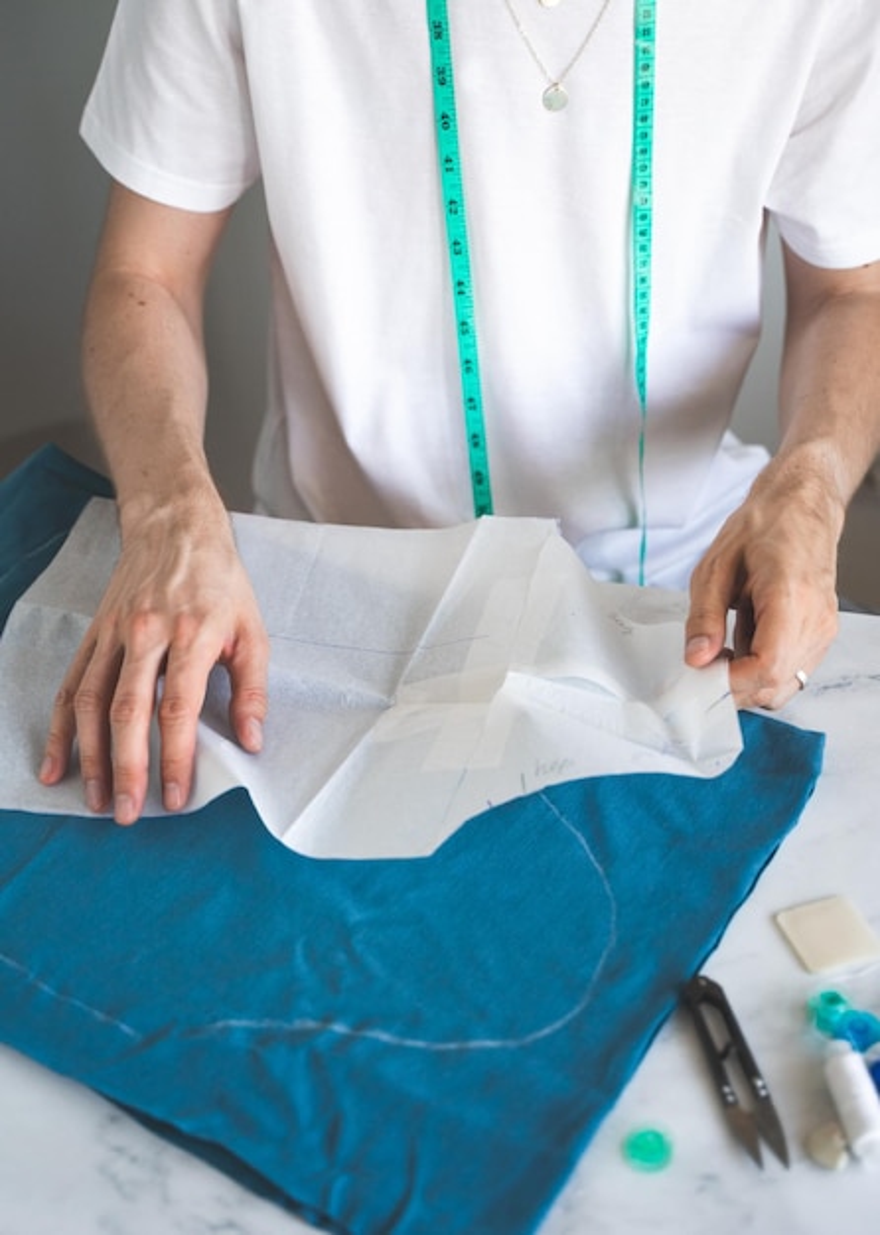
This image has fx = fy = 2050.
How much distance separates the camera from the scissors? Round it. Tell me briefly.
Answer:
The camera depth at the scissors is 3 ft.
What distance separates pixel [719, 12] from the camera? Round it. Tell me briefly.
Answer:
Looking through the camera, pixel [719, 12] is about 4 ft away.
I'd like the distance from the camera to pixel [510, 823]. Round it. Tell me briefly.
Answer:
Pixel [510, 823] is at a depth of 4 ft.
